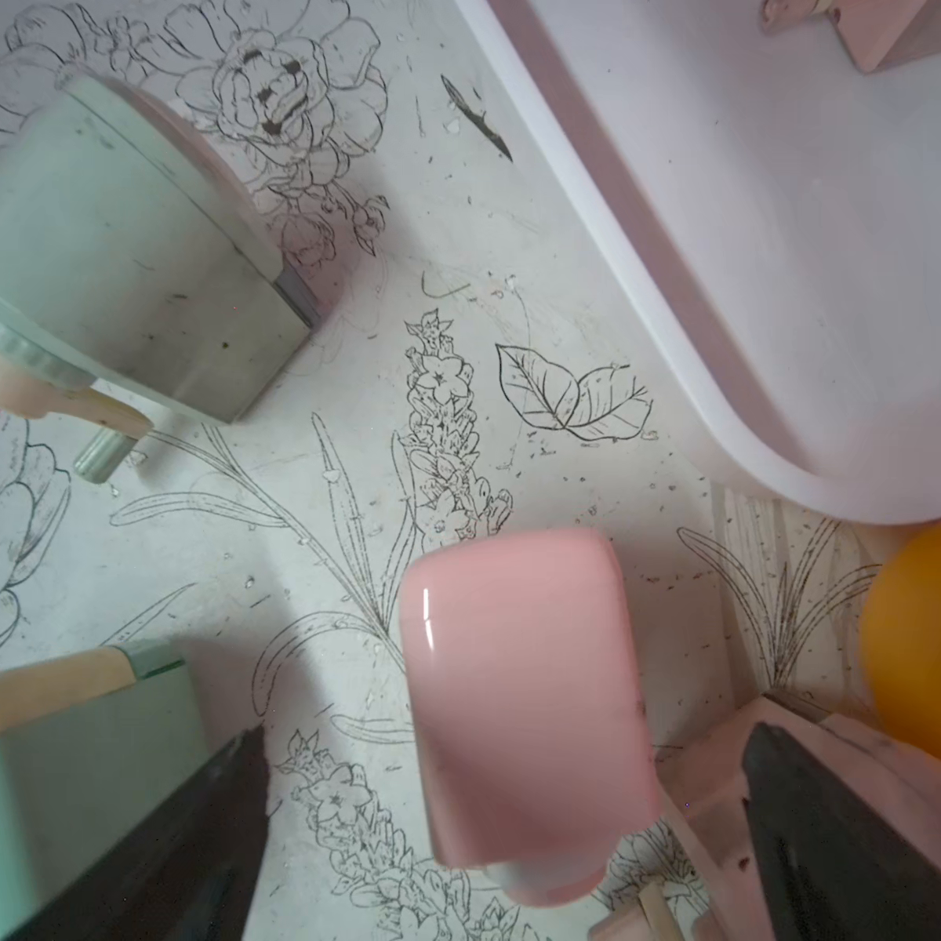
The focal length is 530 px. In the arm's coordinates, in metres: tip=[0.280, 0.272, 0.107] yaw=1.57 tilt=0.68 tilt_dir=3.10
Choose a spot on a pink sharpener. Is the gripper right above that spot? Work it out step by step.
Pink sharpener: at (529, 713)
Going straight down, the gripper lands at: (508, 729)
Offset right in the image ≈ 0.004 m
Offset up in the image ≈ 0.003 m
Image right, in the arm's axes = (cos(yaw), sin(yaw)) = (cos(1.57), sin(1.57)) = (0.001, 1.000)
Image up, in the arm's axes = (-sin(yaw), cos(yaw)) = (-1.000, 0.001)
Move = offset right × image right + offset up × image up = 0.004 × (0.001, 1.000) + 0.003 × (-1.000, 0.001) = (-0.003, 0.004) m
Target = tip + move = (0.280, 0.272) + (-0.003, 0.004) = (0.277, 0.276) m
Length of the move = √((-0.003)² + 0.004²) = 0.005 m
Lined up (within 0.02 m)? 0.005 < 0.02, so yes
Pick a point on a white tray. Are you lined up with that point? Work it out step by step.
White tray: at (937, 259)
Going straight down, the gripper lands at: (508, 729)
Offset right in the image ≈ 0.178 m
Offset up in the image ≈ 0.153 m
Image right, in the arm's axes = (cos(yaw), sin(yaw)) = (cos(1.57), sin(1.57)) = (0.001, 1.000)
Image up, in the arm's axes = (-sin(yaw), cos(yaw)) = (-1.000, 0.001)
Move = offset right × image right + offset up × image up = 0.178 × (0.001, 1.000) + 0.153 × (-1.000, 0.001) = (-0.153, 0.178) m
Target = tip + move = (0.280, 0.272) + (-0.153, 0.178) = (0.127, 0.450) m
Length of the move = √((-0.153)² + 0.178²) = 0.235 m
Lined up (within 0.02 m)? 0.235 ≥ 0.02, so no
